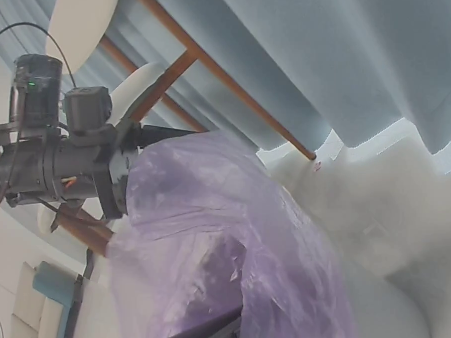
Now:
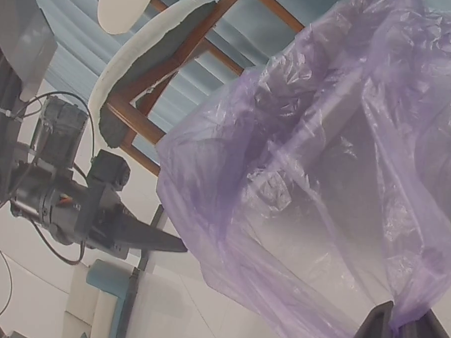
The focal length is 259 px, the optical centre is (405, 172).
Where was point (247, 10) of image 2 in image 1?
[197, 72]
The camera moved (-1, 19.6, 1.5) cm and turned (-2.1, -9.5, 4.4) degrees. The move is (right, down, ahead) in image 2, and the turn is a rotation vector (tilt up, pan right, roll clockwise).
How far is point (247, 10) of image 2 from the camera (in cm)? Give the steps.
Same point in image 1: (197, 72)
Lens distortion: too large to triangulate
Depth by eye ~ 55.8 cm
